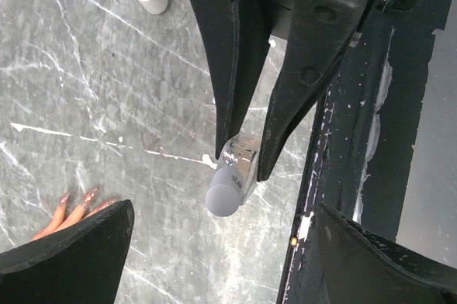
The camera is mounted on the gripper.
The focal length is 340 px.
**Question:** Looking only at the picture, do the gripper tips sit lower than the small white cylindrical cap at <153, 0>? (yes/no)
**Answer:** Yes

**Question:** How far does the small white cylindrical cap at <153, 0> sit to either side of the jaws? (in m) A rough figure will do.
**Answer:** Left by 0.11 meters

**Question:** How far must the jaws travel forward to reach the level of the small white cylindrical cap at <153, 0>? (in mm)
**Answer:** About 353 millimeters

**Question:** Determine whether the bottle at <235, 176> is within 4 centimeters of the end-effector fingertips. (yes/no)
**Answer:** Yes

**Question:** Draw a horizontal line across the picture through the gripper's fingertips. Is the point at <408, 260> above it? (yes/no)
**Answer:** No

